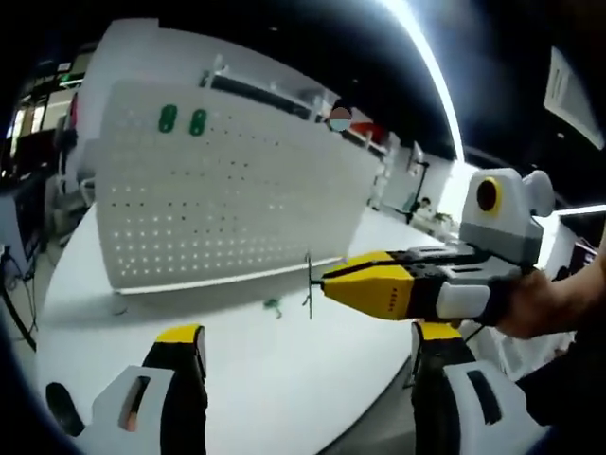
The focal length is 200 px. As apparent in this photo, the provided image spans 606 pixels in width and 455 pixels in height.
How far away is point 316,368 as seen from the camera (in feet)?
0.912

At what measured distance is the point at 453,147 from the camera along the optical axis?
3.929m

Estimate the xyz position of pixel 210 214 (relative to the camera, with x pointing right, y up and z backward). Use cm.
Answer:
(-17.2, 3.2, -33.4)

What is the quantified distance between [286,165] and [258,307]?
0.963 feet

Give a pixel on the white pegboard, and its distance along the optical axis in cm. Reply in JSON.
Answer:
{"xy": [217, 190], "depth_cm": 32.3}

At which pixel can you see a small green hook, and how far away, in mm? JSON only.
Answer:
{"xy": [273, 305], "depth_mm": 397}

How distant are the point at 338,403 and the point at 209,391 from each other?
18.6cm

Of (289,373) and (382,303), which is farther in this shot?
(289,373)

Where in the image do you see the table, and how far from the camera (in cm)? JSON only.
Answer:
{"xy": [265, 379], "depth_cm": 23.5}

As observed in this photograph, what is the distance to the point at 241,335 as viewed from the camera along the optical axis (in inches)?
11.94

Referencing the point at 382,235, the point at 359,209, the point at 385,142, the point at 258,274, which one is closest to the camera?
the point at 258,274

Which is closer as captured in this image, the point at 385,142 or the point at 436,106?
the point at 436,106

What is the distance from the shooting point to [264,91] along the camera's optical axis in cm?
195.5

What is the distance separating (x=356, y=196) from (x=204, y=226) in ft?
1.469

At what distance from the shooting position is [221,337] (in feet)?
0.923

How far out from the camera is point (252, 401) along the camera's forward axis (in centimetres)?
19.4

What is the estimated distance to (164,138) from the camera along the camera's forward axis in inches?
8.74

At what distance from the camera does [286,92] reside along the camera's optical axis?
8.560 feet

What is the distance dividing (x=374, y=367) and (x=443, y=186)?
221.22 inches

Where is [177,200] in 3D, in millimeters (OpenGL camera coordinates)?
(-212, 53, -282)
